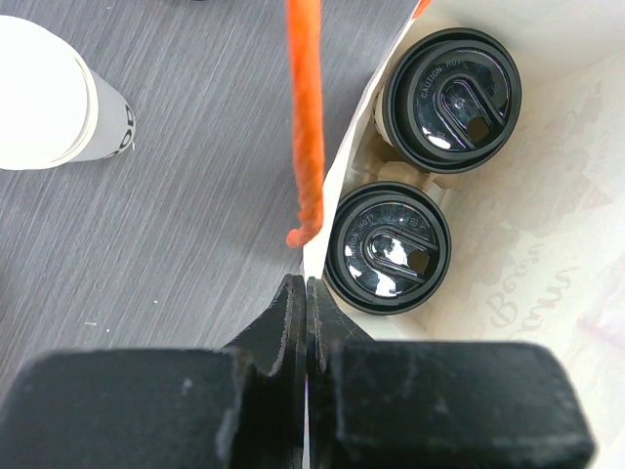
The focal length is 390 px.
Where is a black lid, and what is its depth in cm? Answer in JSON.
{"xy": [387, 263], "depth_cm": 30.3}
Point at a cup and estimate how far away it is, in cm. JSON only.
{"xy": [63, 116], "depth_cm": 23.2}
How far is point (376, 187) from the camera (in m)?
0.30
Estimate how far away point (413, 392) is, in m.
0.03
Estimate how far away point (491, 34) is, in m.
0.28
